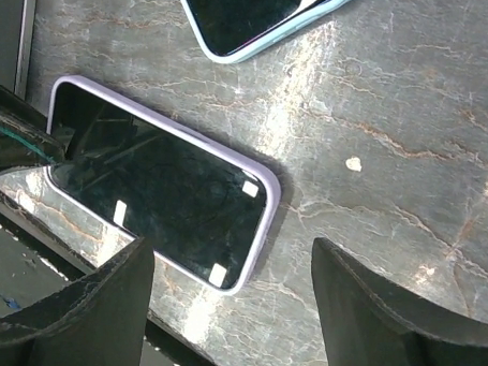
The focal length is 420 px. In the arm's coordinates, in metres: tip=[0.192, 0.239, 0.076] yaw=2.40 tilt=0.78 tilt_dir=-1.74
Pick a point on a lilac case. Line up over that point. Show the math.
Lilac case: at (257, 171)
Spot straight below the gripper: (296, 204)
Error right in the picture ≈ -0.016 m
Error up in the picture ≈ 0.017 m
Picture right, in the arm's axes = (cos(yaw), sin(yaw)) = (cos(2.40), sin(2.40)) = (-0.737, 0.675)
Picture up, in the arm's axes = (-sin(yaw), cos(yaw)) = (-0.675, -0.737)
Move = error right × picture right + error up × picture up = -0.016 × (-0.737, 0.675) + 0.017 × (-0.675, -0.737) = (0.000, -0.023) m
Target = tip + move = (0.192, 0.239) + (0.000, -0.023) = (0.192, 0.216) m
Distance to move = √(0.000² + (-0.023)²) = 0.023 m
Lined up before the move (within 0.02 m)? 0.023 ≥ 0.02, so no
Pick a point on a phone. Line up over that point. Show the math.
Phone: at (156, 179)
Spot straight below the gripper: (296, 204)
Error right in the picture ≈ -0.077 m
Error up in the picture ≈ 0.007 m
Picture right, in the arm's axes = (cos(yaw), sin(yaw)) = (cos(2.40), sin(2.40)) = (-0.737, 0.675)
Picture up, in the arm's axes = (-sin(yaw), cos(yaw)) = (-0.675, -0.737)
Move = error right × picture right + error up × picture up = -0.077 × (-0.737, 0.675) + 0.007 × (-0.675, -0.737) = (0.052, -0.057) m
Target = tip + move = (0.192, 0.239) + (0.052, -0.057) = (0.244, 0.182) m
Distance to move = √(0.052² + (-0.057)²) = 0.077 m
Lined up before the move (within 0.02 m)? 0.077 ≥ 0.02, so no
